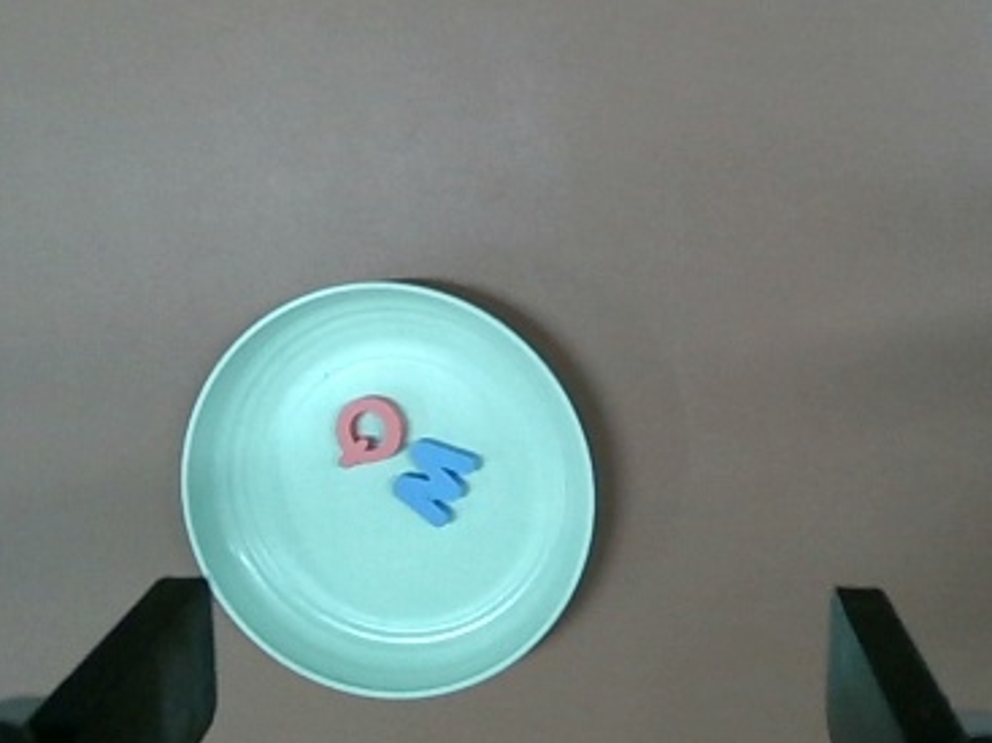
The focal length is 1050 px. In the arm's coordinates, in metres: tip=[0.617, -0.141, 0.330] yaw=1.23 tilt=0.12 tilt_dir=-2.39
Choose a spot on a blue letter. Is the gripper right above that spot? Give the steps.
Blue letter: pixel (441, 482)
Going straight down, the gripper lands at: (645, 351)
Gap right in the image ≈ -0.098 m
Gap up in the image ≈ -0.061 m
Image right, in the arm's axes = (cos(yaw), sin(yaw)) = (cos(1.23), sin(1.23)) = (0.334, 0.942)
Image up, in the arm's axes = (-sin(yaw), cos(yaw)) = (-0.942, 0.334)
Move = gap right × image right + gap up × image up = -0.098 × (0.334, 0.942) + (-0.061) × (-0.942, 0.334) = (0.025, -0.113) m
New position = tip + move = (0.617, -0.141) + (0.025, -0.113) = (0.642, -0.254) m
Length of the move = √(0.025² + (-0.113)²) = 0.116 m
Lined up (within 0.02 m)? 0.116 ≥ 0.02, so no
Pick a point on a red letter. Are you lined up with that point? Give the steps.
Red letter: pixel (368, 436)
Going straight down, the gripper lands at: (645, 351)
Gap right in the image ≈ -0.134 m
Gap up in the image ≈ -0.040 m
Image right, in the arm's axes = (cos(yaw), sin(yaw)) = (cos(1.23), sin(1.23)) = (0.334, 0.942)
Image up, in the arm's axes = (-sin(yaw), cos(yaw)) = (-0.942, 0.334)
Move = gap right × image right + gap up × image up = -0.134 × (0.334, 0.942) + (-0.040) × (-0.942, 0.334) = (-0.007, -0.140) m
New position = tip + move = (0.617, -0.141) + (-0.007, -0.140) = (0.610, -0.281) m
Length of the move = √((-0.007)² + (-0.140)²) = 0.140 m
Lined up (within 0.02 m)? 0.140 ≥ 0.02, so no
